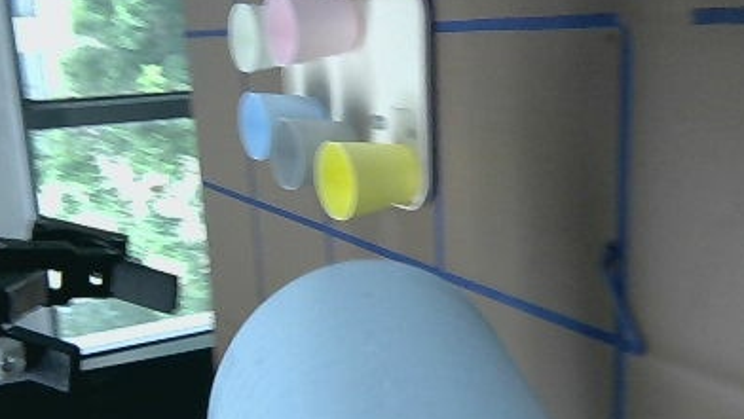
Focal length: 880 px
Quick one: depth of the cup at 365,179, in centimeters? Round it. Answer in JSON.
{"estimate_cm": 83}
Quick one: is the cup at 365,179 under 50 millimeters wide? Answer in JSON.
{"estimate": false}
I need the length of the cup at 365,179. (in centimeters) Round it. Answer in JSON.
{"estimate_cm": 11}
